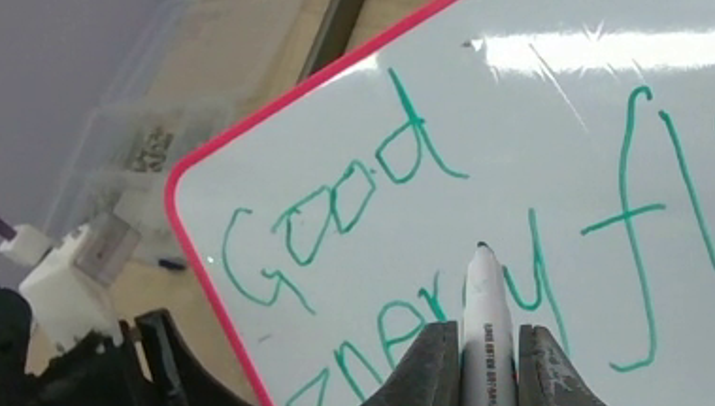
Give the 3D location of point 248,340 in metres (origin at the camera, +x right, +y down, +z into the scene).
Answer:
(-0.054, 0.071, 0.440)

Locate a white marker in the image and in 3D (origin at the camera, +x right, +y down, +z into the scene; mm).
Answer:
[482, 365], at (19, 24, 122)

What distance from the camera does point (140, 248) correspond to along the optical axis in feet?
2.317

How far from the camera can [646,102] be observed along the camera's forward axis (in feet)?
1.072

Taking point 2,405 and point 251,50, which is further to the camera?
point 251,50

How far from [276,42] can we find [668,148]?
47.1cm

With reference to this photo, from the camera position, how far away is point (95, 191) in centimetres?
78.6

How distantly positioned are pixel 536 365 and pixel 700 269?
242 mm

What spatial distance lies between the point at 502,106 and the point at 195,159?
166mm

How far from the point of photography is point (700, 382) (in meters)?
0.332

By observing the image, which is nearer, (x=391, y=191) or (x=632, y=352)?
(x=632, y=352)

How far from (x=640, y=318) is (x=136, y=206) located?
52.0cm

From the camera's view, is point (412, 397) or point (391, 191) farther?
point (391, 191)

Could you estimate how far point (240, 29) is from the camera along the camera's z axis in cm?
78.8

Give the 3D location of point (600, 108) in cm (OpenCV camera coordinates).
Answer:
(10.3, -4.0, 33.6)

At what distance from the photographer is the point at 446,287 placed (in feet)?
1.253

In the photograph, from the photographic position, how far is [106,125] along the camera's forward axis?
2.660 feet

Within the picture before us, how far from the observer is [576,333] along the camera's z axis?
1.166 feet
